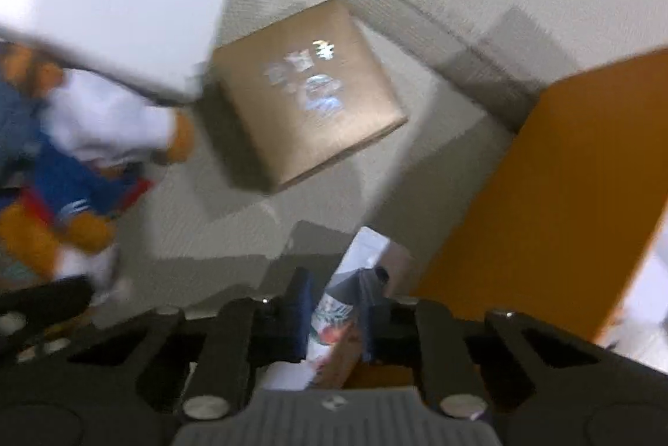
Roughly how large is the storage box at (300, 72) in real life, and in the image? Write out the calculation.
True span: about 5.9 cm
Endpoints: (275, 23), (341, 154)
Apparent span = sqrt((341 - 275)^2 + (154 - 23)^2) = 147 px
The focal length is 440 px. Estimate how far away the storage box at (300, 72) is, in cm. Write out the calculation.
Distance = focal length * true span / apparent span = 440 * 5.9 / 147 = 17.7 cm
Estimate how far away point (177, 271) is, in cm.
19.9
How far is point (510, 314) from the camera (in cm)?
8.8
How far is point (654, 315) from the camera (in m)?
0.225
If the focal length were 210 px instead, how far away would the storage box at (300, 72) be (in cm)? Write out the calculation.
Distance = focal length * true span / apparent span = 210 * 5.9 / 147 = 8.4 cm
